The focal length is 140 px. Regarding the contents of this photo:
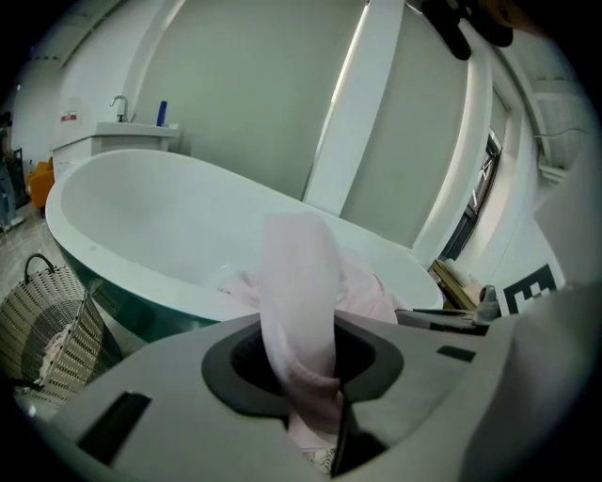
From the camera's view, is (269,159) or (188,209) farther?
(269,159)

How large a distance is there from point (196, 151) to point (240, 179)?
0.486 metres

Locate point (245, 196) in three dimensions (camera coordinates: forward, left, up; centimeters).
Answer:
(66.6, 27.9, 22.7)

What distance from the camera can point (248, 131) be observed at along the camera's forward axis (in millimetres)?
690

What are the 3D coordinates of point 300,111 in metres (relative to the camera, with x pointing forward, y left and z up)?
(0.644, 0.002, 0.744)

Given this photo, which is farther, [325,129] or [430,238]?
[430,238]

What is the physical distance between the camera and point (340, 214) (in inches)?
36.97

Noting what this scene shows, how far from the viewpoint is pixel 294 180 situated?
833 millimetres

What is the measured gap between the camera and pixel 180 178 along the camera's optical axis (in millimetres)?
512

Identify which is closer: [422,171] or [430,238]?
[422,171]

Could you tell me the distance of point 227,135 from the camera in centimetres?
69.1

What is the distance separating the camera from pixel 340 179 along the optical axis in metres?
0.693

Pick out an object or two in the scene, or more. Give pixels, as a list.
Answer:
- basket [47, 320]

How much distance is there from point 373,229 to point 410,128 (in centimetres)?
76.2

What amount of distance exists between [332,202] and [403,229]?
2.292 feet

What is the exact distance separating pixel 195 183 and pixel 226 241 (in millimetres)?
330

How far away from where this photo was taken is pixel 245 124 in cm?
67.1

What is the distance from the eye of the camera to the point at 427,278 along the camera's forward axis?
1.702ft
